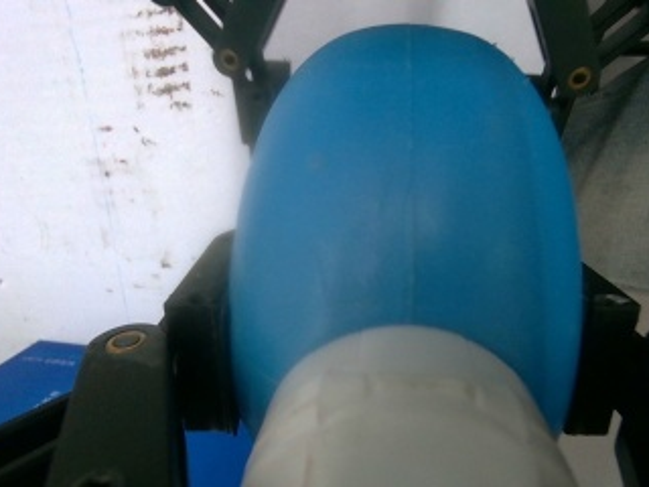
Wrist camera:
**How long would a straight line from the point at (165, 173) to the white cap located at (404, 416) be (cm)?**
approximately 29.4 centimetres

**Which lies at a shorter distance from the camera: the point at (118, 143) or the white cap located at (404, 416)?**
the white cap located at (404, 416)

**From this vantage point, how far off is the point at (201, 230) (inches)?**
approximately 12.6 inches

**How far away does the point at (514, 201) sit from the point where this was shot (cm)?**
approximately 6.9 centimetres

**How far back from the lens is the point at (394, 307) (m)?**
approximately 0.068 metres

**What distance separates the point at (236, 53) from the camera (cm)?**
approximately 10.7 centimetres

